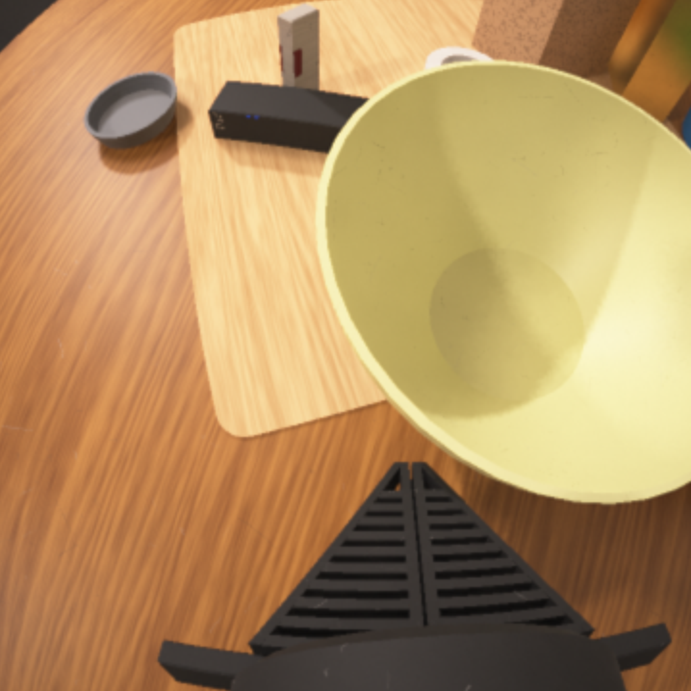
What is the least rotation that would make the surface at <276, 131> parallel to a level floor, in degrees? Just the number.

90

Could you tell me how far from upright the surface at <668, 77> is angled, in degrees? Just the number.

0

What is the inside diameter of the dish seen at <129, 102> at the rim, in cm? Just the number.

5.5

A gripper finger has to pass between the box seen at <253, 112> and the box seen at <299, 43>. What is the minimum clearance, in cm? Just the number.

0.6

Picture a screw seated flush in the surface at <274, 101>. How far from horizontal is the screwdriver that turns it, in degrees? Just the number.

90

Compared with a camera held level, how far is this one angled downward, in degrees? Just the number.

70

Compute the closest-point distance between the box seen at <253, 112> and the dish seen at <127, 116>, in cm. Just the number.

3.0

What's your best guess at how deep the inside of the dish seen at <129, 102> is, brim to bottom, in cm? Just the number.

1.1

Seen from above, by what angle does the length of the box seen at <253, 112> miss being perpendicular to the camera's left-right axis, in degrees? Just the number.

81

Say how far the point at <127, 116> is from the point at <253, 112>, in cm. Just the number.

9.2

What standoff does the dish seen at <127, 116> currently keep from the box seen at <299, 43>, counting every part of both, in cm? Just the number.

6.3

